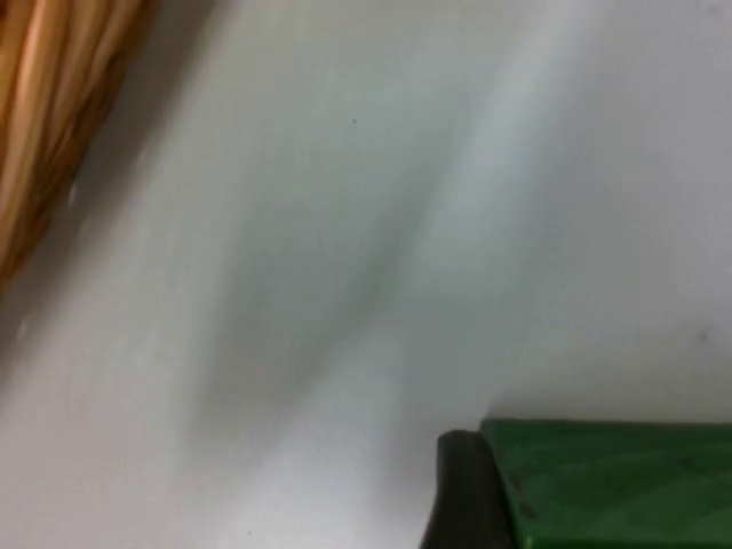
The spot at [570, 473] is 2.2cm above the table.
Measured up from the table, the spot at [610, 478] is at 2.3cm.
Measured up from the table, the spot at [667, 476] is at 2.2cm.
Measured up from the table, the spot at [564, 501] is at 3.1cm.
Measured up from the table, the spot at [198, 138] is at 0.0cm.
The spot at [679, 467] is 1.8cm above the table.
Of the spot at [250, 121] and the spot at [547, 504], the spot at [250, 121] is lower.
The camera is 12.6cm above the table.
